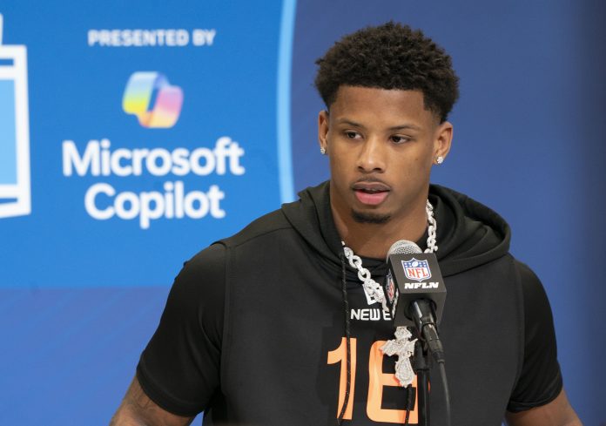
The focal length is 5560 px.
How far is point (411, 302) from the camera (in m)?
6.626
